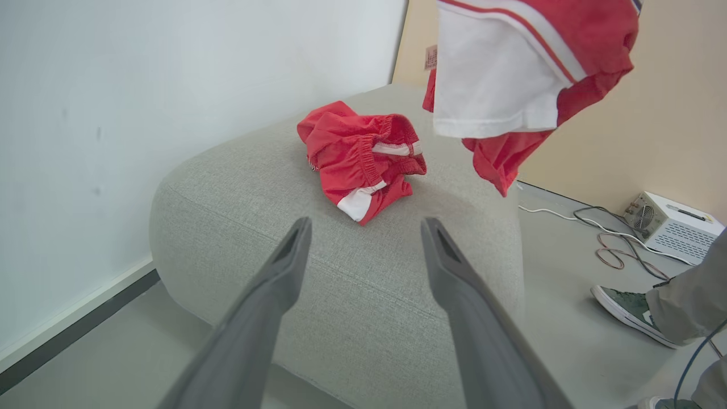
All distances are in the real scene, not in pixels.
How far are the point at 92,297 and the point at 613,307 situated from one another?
1223mm

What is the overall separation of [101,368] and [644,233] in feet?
5.745

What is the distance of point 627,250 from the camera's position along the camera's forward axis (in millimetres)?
1062

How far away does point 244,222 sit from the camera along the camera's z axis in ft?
1.122

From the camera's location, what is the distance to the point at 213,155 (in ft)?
1.355

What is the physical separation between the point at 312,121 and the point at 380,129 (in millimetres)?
95

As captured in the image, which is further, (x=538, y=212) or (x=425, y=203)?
(x=538, y=212)

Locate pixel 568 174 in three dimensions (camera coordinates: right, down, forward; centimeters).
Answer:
(97.0, -20.4, 127.2)

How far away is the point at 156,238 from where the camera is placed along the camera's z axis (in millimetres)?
384

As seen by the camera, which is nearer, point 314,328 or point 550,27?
point 550,27

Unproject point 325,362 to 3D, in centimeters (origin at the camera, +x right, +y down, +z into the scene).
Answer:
(-5.1, 18.9, 35.2)

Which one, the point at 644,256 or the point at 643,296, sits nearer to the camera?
the point at 643,296

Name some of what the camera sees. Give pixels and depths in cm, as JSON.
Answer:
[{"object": "fan grille", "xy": [644, 217], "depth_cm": 111.0}, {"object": "sofa", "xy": [255, 187], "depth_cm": 37.0}, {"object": "shorts", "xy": [358, 153], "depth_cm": 33.7}]

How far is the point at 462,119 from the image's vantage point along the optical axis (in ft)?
0.853

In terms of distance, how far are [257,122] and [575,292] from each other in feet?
3.411

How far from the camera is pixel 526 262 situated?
0.893 meters

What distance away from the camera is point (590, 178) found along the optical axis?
4.072ft

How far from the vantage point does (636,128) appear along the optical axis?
1084 millimetres
